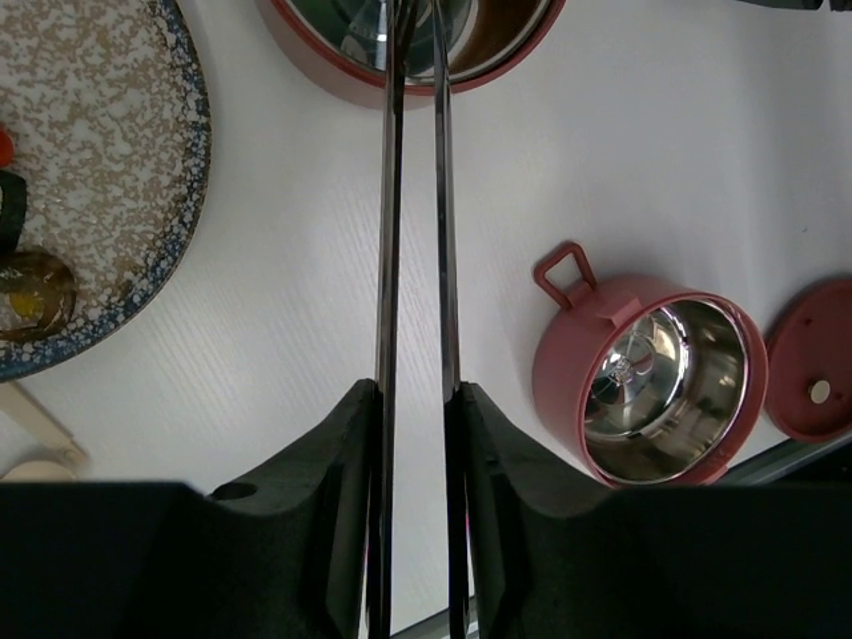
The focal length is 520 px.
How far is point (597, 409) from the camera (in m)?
0.39
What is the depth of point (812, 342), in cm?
43.9
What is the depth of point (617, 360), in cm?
38.8
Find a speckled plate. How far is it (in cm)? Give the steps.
Location: (104, 107)
Edge pixels: (29, 190), (205, 190)
Size in pixels = 205 − 29 = 176 px
True size ≈ 8.9 cm
Depth = focal length × true size / size in pixels = 520 × 8.9 / 176 = 26.3 cm
